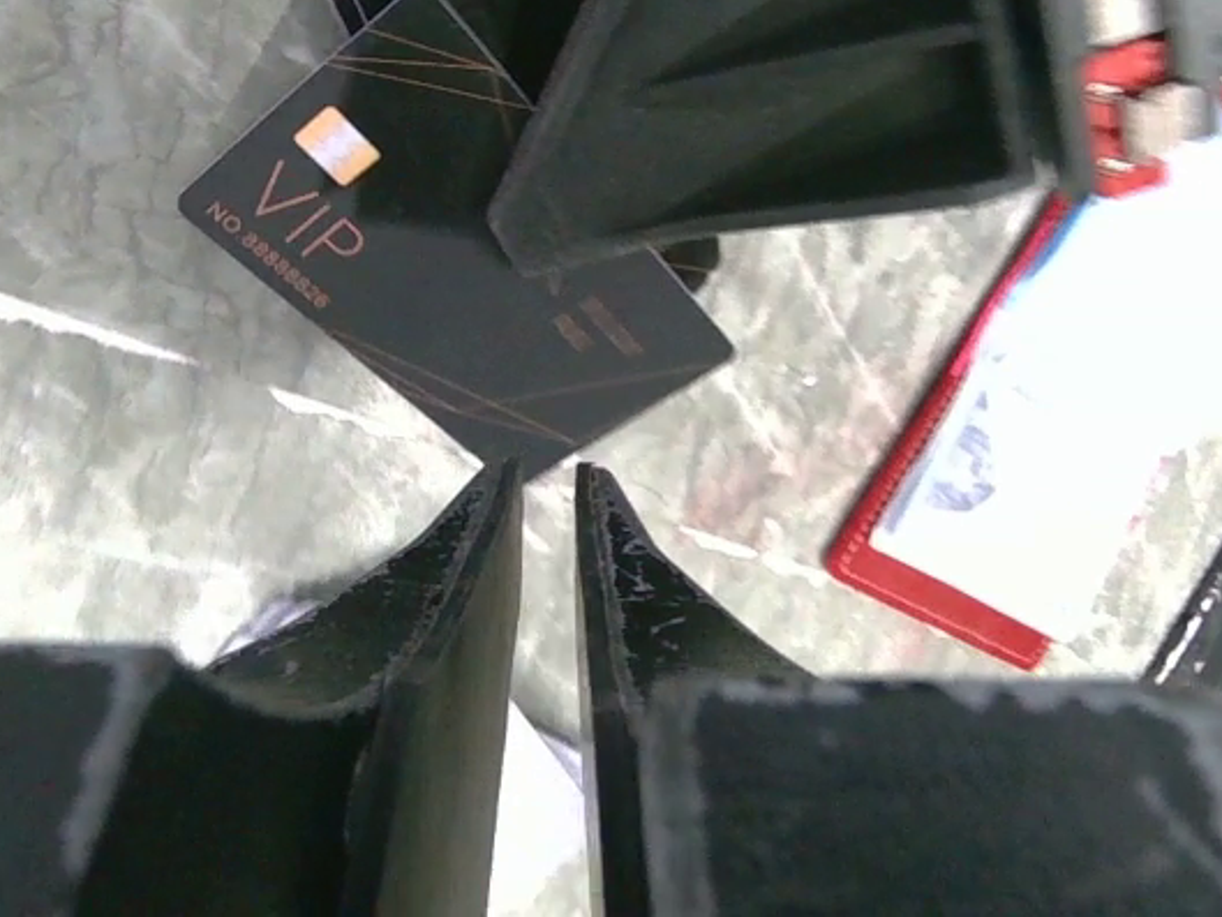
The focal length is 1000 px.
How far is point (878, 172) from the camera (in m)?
0.138
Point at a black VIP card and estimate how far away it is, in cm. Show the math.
Position in the image: (343, 199)
Opposite edges: (297, 88), (599, 435)
Apparent size = √((599 − 297)² + (435 − 88)²) = 460 px
True size ≈ 8.1 cm
Distance = focal length × true size / apparent size = 1000 × 8.1 / 460 = 17.6 cm
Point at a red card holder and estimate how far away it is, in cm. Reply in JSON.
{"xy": [1126, 269], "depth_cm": 25.4}
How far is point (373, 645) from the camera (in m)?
0.080
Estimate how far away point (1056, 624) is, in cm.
28.5
